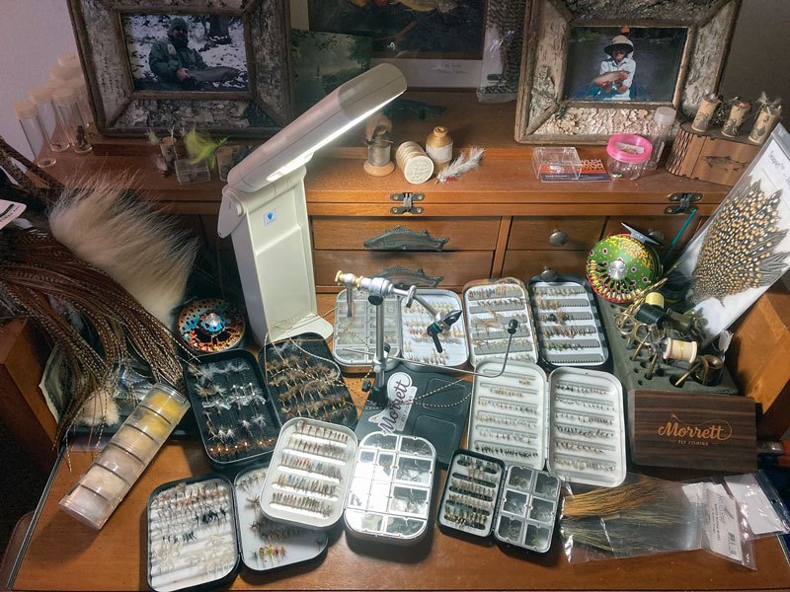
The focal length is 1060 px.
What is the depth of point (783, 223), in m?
1.197
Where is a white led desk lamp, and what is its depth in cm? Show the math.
Pixel: (284, 208)
Endpoints: (253, 333), (381, 64)
Apparent span = √((381 - 253)² + (333 - 64)²) = 298 px
Actual span ≈ 33.8 cm
Depth = focal length · actual span / apparent span = 1060 · 33.8 / 298 = 120.2 cm
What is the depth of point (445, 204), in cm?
128.9
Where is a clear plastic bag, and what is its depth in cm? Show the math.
Pixel: (629, 520)
Endpoints: (560, 527), (698, 513)
Apparent span = √((698 - 560)² + (527 - 513)²) = 139 px
Actual span ≈ 15.5 cm
Depth = focal length · actual span / apparent span = 1060 · 15.5 / 139 = 118.2 cm
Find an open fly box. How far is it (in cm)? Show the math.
Pixel: (351, 481)
Endpoints: (270, 470), (430, 493)
Apparent span = √((430 - 270)² + (493 - 470)²) = 162 px
Actual span ≈ 18.0 cm
Depth = focal length · actual span / apparent span = 1060 · 18.0 / 162 = 117.8 cm
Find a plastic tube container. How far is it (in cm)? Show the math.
Pixel: (125, 457)
Endpoints: (77, 519), (177, 391)
Apparent span = √((177 - 77)² + (519 - 391)²) = 162 px
Actual span ≈ 18.4 cm
Depth = focal length · actual span / apparent span = 1060 · 18.4 / 162 = 120.4 cm
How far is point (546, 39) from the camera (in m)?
1.254
